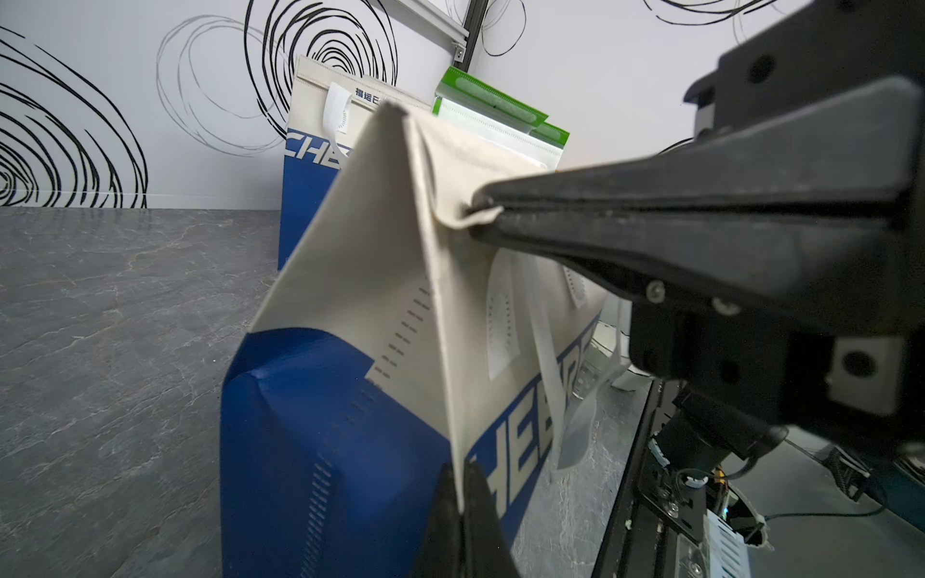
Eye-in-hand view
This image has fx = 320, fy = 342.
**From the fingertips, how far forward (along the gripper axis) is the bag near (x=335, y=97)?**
39.3 centimeters

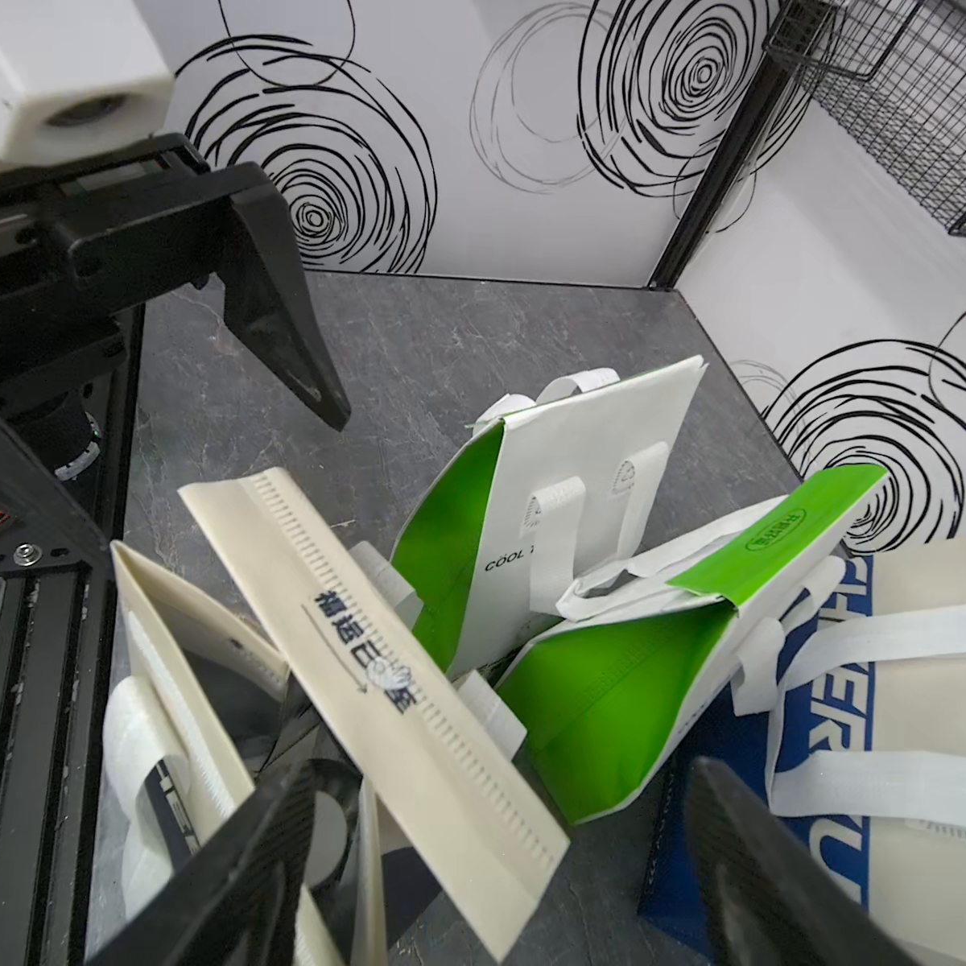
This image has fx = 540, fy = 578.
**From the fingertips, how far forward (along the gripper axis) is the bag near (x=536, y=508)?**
15.6 centimeters

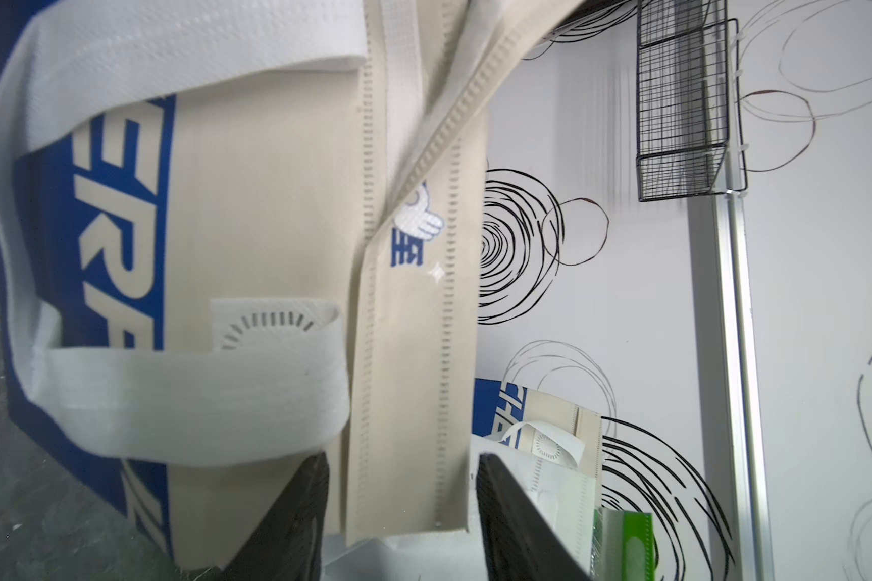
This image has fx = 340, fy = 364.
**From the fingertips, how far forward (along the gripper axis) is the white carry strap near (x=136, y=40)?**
3.3 centimeters

